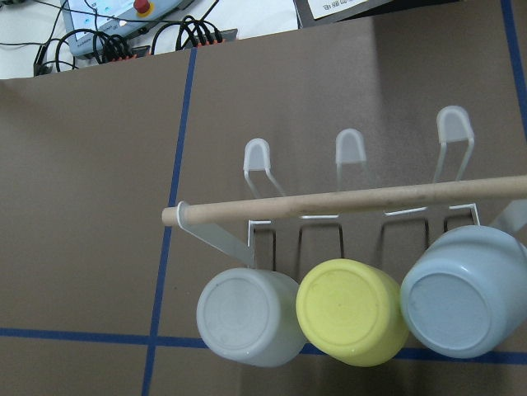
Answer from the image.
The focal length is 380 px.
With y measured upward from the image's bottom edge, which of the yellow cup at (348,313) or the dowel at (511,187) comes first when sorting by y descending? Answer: the dowel
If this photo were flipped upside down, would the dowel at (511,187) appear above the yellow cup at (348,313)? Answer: no
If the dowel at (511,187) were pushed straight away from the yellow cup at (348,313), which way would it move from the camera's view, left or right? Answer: right
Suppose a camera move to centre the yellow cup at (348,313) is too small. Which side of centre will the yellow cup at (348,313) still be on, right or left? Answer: right
